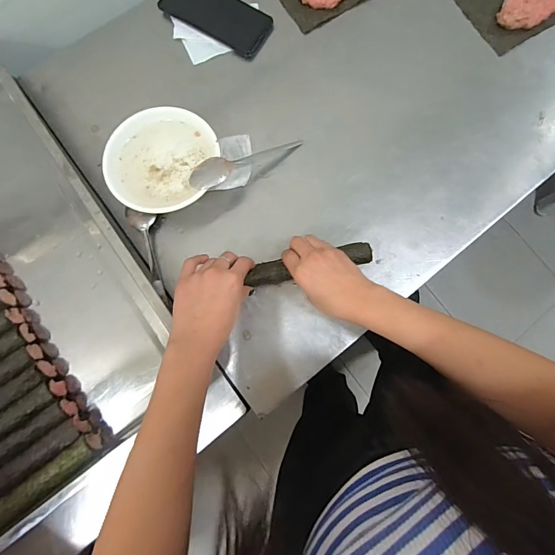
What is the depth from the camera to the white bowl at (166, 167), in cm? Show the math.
Opposite edges: (103, 155), (220, 155)
Actual size across the line of sight ~ 15.9 cm
Size in the image = 220 - 103 = 117 px
Focal length ~ 360 px
Distance = focal length * actual size / size in the image = 360 * 15.9 / 117 = 48.9 cm
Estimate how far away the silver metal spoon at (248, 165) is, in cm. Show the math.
Opposite edges: (194, 168), (296, 148)
Actual size across the line of sight ~ 14.3 cm
Size in the image = sqrt((296 - 194)**2 + (168 - 148)**2) = 104 px
Distance = focal length * actual size / size in the image = 360 * 14.3 / 104 = 49.5 cm
